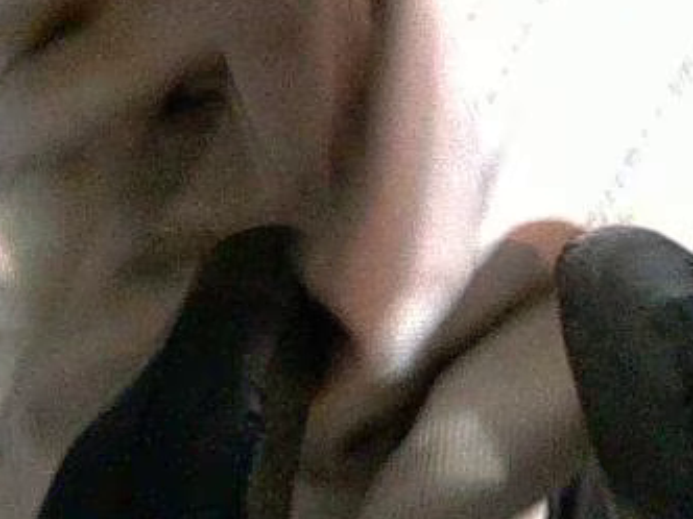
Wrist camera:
Depth of pixel (301, 353) from the viewer? In m, please. Leave out the unit.
0.085

At what distance from the camera does pixel (82, 488) appear? In m, please. Leave out the unit.
0.065

Is pixel (305, 201) nearer to the camera than pixel (38, 315), or the other way round?
pixel (305, 201)

I'd like the distance from the camera to pixel (671, 5). In m, please. Leave out the unit.
0.118

Not the pixel distance, the real one: how far is pixel (305, 201) from pixel (301, 353)? In m, please. Leave out the unit.
0.018

Check whether pixel (403, 63) lies at a greater depth than pixel (629, 124).
no

What distance separates pixel (671, 5) from pixel (38, 315)? In m, please. Leave out the unit.
0.100

